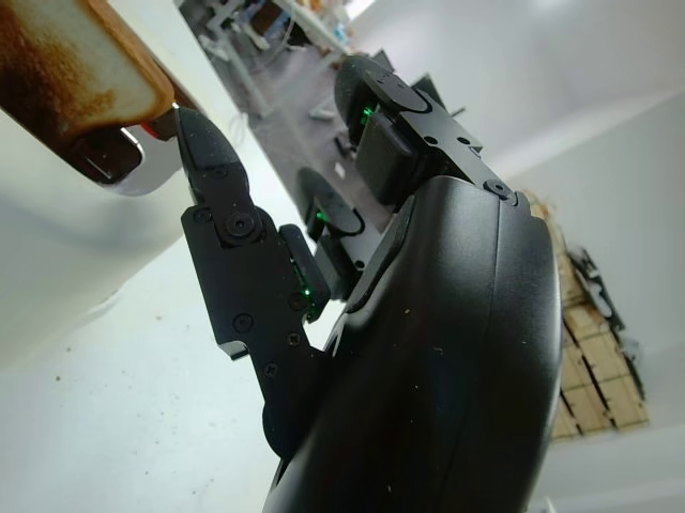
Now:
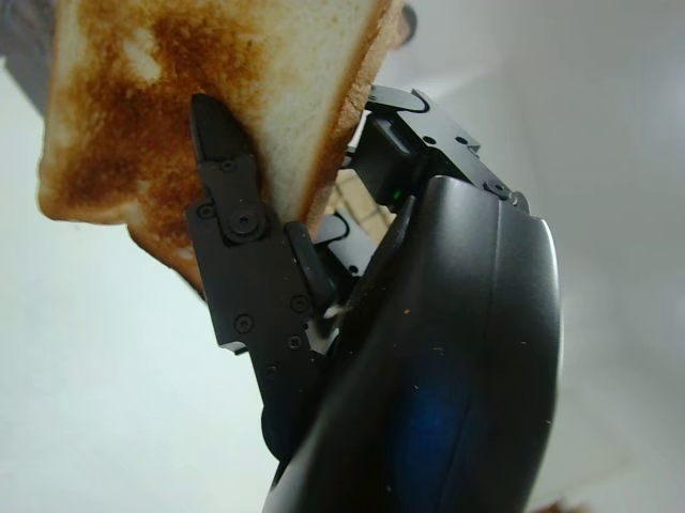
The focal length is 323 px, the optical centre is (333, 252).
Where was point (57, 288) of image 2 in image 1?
hidden
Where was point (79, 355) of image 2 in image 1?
hidden
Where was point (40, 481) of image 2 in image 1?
[261, 436]
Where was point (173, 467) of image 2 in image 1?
hidden
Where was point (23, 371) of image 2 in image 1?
hidden
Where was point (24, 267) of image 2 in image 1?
hidden
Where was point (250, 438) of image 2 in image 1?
hidden
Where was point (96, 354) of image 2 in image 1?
hidden
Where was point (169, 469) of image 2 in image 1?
hidden
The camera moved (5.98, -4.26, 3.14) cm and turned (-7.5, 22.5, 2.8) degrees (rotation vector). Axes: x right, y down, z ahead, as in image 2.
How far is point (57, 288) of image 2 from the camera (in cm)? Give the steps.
In image 1: hidden, so can't triangulate
Estimated depth ≈ 34.7 cm
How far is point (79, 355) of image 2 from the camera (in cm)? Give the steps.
In image 1: hidden, so can't triangulate
Estimated depth ≈ 33.8 cm
